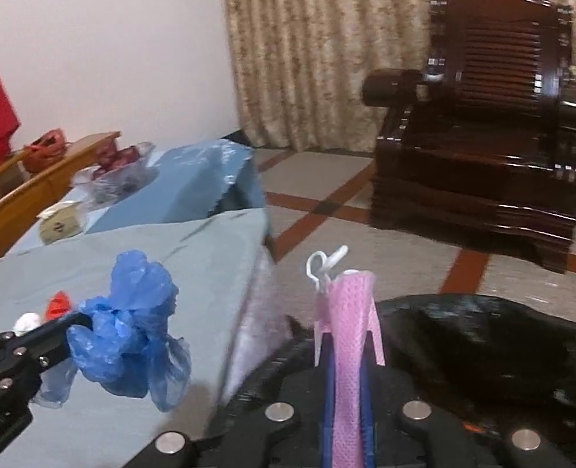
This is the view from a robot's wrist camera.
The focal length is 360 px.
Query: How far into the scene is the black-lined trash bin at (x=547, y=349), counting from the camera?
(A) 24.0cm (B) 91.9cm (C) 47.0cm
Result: A
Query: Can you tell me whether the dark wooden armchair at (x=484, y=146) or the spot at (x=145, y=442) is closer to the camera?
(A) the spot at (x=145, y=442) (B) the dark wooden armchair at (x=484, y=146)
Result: A
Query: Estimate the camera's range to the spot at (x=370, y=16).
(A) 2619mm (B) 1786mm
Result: B
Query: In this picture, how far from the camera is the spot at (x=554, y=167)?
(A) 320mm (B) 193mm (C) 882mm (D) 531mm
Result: C
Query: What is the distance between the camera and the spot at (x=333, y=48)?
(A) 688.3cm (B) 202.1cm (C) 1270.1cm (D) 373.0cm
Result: B
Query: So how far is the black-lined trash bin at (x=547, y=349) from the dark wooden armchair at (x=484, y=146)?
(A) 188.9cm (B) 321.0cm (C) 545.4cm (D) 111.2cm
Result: D
